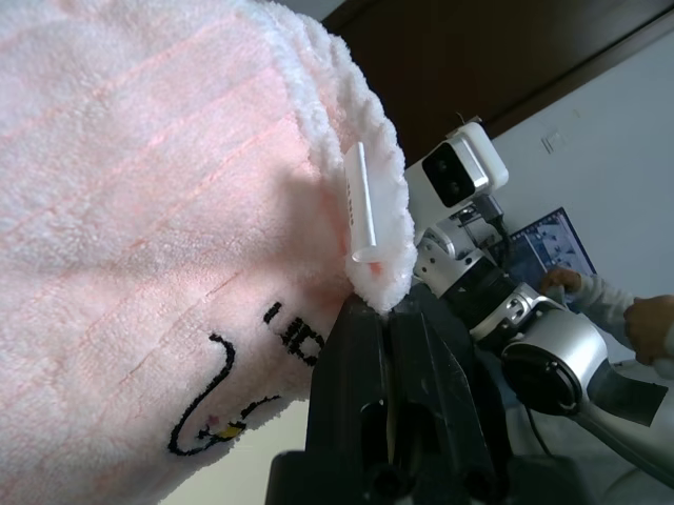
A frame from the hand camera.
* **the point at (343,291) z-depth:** 106 mm
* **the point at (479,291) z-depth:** 345 mm
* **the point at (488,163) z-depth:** 270 mm
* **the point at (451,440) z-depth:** 67 mm
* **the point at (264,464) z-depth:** 239 mm
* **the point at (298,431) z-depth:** 279 mm
